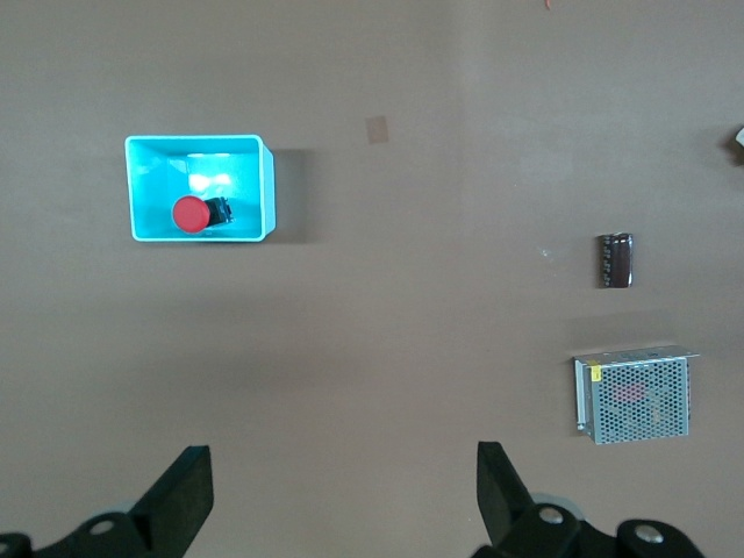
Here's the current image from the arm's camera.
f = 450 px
**Question:** Estimate the red button's real width, not how big it looks in the image.
**Answer:** 3.7 cm.

**Question:** Tell me the distance from the viewpoint to the red button.
**Answer:** 46.1 cm.

